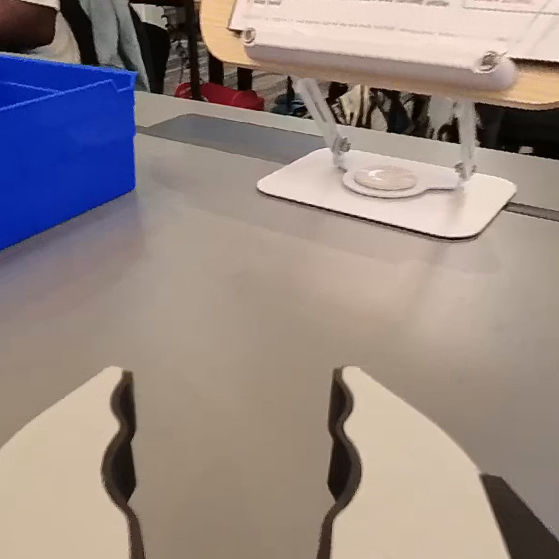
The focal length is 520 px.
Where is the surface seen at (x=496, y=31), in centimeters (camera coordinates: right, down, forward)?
(14.0, -15.2, 40.8)

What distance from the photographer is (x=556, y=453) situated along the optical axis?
0.26 m

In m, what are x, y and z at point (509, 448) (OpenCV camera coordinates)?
(0.117, 0.088, 0.261)

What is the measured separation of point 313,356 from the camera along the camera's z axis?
1.067 feet

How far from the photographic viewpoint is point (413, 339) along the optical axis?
34.4cm

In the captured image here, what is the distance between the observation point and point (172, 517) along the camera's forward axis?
0.697 feet

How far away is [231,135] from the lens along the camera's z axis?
745 millimetres

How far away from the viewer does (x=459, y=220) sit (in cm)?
50.2

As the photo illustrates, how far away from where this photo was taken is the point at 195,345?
13.04 inches

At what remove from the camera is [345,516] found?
7.7cm

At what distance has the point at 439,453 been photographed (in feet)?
0.31
